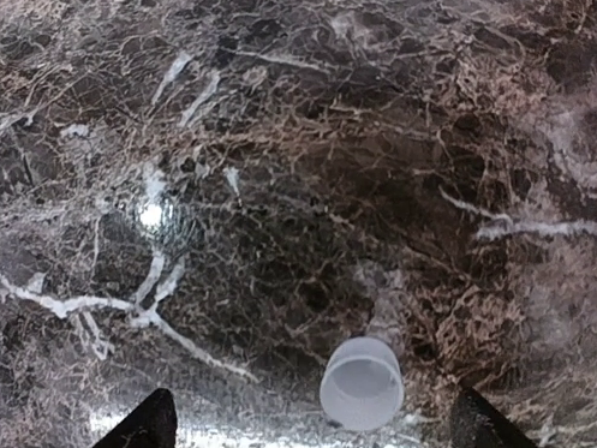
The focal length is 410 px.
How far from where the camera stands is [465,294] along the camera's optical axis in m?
0.12

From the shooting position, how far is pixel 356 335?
5.16 inches

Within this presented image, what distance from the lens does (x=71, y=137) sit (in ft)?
0.50

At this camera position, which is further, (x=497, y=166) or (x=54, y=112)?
(x=54, y=112)

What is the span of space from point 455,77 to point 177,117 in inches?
3.90

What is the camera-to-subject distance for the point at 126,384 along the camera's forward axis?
147 millimetres

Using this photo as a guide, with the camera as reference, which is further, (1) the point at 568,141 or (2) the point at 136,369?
(2) the point at 136,369

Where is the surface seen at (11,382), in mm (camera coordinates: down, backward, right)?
(79, -159, -141)

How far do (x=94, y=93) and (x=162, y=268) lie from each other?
7.8cm

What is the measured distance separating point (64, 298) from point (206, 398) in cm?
7.2

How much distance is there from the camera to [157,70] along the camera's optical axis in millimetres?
144

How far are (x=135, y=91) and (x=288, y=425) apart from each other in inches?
5.38

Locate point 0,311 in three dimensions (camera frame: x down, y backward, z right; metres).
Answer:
(0.044, -0.160, -0.143)

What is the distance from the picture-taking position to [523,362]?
12.1 cm

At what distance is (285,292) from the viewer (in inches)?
5.32

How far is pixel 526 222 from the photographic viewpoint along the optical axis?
12.1 cm

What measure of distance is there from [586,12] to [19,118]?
0.806 ft

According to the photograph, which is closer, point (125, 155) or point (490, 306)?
point (490, 306)

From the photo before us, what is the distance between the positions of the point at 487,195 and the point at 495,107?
0.03 m

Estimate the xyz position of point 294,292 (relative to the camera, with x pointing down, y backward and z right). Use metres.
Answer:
(0.023, -0.135, -0.001)

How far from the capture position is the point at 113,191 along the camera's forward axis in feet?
0.48
